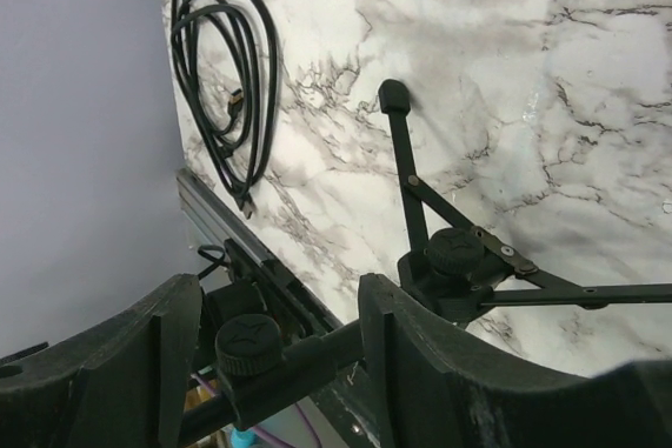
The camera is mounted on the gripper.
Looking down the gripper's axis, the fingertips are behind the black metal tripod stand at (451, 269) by 0.020 m.
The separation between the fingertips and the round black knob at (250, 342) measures 0.021 m.
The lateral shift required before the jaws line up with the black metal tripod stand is 0.066 m right.
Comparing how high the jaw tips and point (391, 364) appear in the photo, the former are higher.
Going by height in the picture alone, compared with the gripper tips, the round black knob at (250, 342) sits lower.
